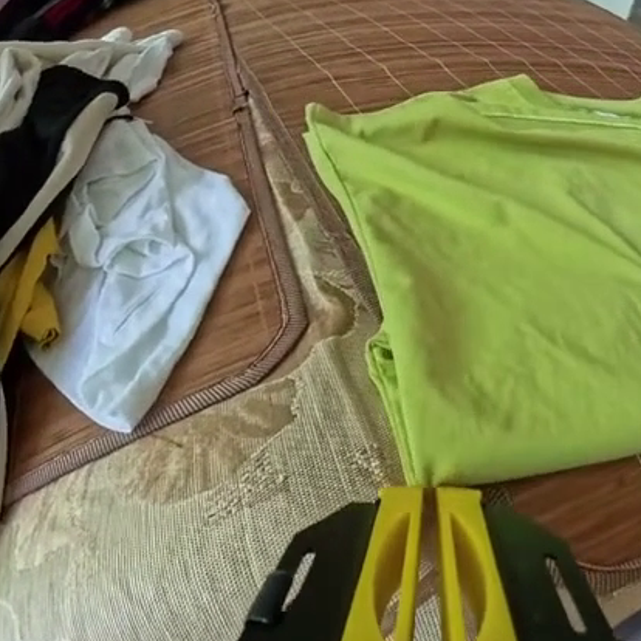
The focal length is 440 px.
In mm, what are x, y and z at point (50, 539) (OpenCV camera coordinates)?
(-151, 98, 196)

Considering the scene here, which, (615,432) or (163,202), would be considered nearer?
(615,432)

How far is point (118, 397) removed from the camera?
0.760 ft

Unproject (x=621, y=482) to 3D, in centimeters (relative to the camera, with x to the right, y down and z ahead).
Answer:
(13.6, 6.3, 15.7)

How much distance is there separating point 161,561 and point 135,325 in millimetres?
154

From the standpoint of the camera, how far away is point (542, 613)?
61mm

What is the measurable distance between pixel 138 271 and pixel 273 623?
28.2cm

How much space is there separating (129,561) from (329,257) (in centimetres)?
20.9

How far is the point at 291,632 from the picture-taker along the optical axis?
66 mm

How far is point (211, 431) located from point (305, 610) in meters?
0.15

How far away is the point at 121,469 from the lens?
21.7 centimetres

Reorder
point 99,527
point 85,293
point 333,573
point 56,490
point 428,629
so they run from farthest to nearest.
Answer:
point 85,293, point 56,490, point 99,527, point 428,629, point 333,573

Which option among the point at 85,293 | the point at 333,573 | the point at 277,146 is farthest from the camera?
the point at 277,146

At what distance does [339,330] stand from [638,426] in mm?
161

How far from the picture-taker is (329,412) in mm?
203

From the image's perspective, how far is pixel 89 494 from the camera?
0.21 metres

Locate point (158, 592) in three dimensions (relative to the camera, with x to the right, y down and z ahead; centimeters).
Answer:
(-7.4, 10.4, 15.5)

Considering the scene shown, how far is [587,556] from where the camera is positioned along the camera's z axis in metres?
0.14

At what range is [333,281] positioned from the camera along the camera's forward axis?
0.28 m

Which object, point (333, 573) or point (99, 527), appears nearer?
point (333, 573)

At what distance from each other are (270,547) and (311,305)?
0.15 meters

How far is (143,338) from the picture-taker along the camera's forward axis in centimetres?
26.7
